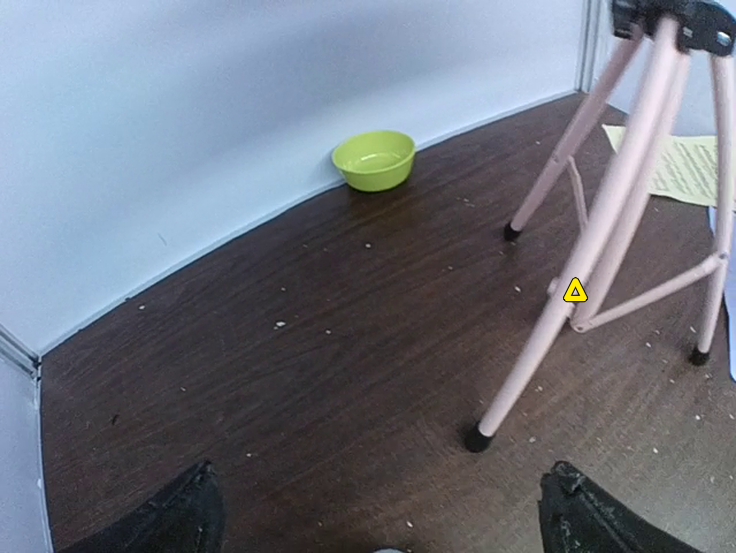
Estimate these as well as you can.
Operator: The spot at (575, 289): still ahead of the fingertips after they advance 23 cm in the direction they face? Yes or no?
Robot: no
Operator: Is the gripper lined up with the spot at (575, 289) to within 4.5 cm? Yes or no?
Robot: no
